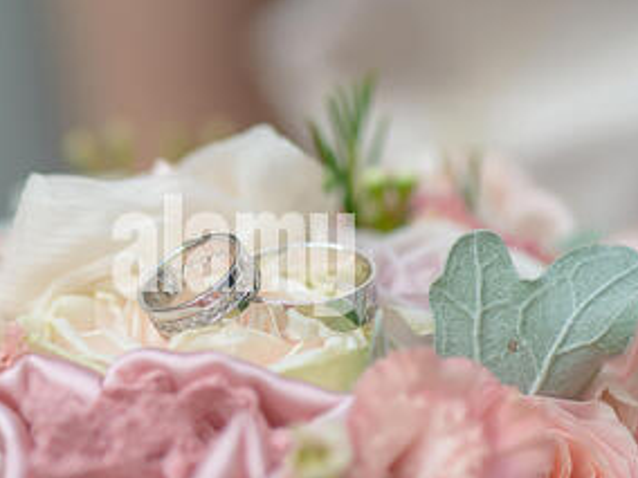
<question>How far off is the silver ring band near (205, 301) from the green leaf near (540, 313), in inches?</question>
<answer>I get 2.2 in.</answer>
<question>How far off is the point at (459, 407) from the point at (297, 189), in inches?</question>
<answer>I get 2.7 in.</answer>
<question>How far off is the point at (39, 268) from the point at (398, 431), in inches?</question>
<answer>I get 2.9 in.</answer>
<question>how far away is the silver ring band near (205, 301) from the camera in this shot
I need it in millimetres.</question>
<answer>It's roughly 233 mm from the lens.</answer>
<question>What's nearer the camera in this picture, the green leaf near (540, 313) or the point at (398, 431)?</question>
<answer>That would be the point at (398, 431).</answer>
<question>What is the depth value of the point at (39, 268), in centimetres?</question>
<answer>24.4 cm, roughly.</answer>
